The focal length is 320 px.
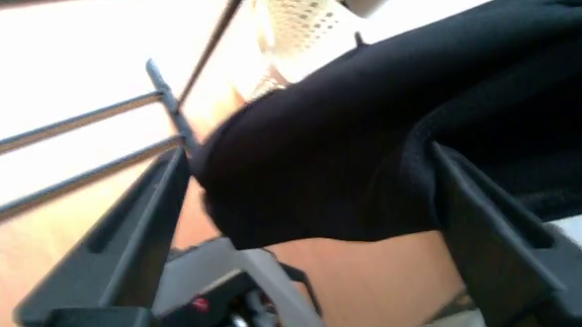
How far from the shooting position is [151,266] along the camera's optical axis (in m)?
0.126

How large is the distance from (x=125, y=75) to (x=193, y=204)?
0.474 meters

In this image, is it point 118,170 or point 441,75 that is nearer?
point 441,75

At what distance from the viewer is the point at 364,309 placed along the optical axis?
1308 mm

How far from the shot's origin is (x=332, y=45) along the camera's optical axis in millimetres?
1123

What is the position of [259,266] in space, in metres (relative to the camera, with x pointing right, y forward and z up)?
(-0.083, 0.838, -0.269)

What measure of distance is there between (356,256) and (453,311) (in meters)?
0.997

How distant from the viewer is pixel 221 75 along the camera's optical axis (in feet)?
4.126

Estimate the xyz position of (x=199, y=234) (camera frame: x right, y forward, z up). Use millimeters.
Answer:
(-308, 1067, -238)

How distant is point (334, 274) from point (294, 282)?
374mm

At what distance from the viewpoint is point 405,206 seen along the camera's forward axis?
0.149 m

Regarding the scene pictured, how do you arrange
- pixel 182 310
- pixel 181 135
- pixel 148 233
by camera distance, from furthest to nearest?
pixel 181 135 > pixel 182 310 > pixel 148 233

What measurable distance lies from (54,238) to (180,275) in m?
0.388

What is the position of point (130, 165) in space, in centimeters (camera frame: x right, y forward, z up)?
(-50.3, 99.7, -0.6)

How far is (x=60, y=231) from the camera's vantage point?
0.869 meters

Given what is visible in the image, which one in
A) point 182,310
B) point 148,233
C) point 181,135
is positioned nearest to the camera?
point 148,233

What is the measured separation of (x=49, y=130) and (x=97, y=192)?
8.45 inches

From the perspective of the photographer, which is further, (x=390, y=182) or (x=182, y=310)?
(x=182, y=310)

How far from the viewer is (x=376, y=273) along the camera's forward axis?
137.7 cm

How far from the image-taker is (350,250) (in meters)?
1.322

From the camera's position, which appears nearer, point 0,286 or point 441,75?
point 441,75

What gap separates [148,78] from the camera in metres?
1.077

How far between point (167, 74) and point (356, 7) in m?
0.793
